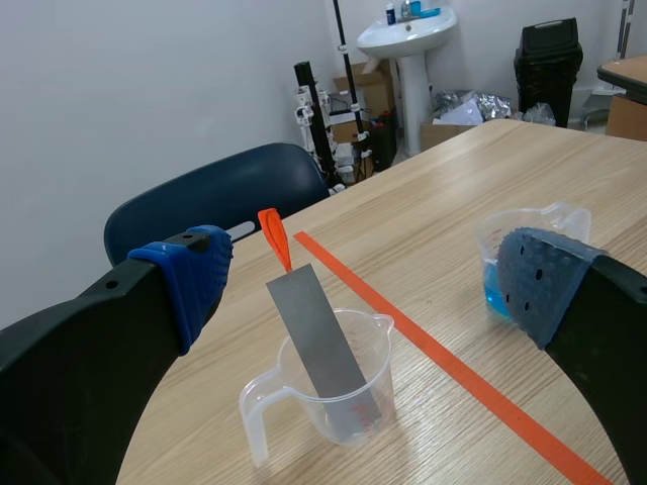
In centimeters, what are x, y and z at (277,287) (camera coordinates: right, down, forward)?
(-4.3, 3.3, 34.3)

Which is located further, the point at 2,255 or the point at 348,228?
the point at 2,255

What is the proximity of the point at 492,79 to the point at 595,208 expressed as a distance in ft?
7.336

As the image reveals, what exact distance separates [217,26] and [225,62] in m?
0.126

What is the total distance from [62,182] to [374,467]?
103.6 centimetres

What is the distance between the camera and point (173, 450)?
0.375 meters

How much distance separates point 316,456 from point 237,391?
11.8cm

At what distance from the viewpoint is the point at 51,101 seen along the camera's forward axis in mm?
967

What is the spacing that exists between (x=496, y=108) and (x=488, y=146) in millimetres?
1648

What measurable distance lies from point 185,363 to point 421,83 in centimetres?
227.5

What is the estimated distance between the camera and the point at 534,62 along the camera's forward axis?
2058 mm

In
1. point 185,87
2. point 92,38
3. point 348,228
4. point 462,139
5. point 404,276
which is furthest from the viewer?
point 185,87

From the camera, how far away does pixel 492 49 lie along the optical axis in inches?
91.77

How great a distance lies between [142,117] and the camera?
1213mm

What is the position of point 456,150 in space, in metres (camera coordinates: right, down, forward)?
(0.254, -0.196, 0.777)

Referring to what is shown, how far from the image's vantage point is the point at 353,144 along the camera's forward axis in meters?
2.345

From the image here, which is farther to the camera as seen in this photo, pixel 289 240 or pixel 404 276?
pixel 289 240

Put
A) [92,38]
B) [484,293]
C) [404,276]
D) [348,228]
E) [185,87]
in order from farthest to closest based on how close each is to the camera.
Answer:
[185,87]
[92,38]
[348,228]
[404,276]
[484,293]

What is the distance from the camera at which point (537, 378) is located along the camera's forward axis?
0.354 meters

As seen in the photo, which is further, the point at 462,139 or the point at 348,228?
the point at 462,139

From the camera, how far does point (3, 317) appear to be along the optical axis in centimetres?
87.5

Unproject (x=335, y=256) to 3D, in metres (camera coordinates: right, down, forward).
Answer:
(0.012, 0.009, 0.577)

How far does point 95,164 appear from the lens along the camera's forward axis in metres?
1.078
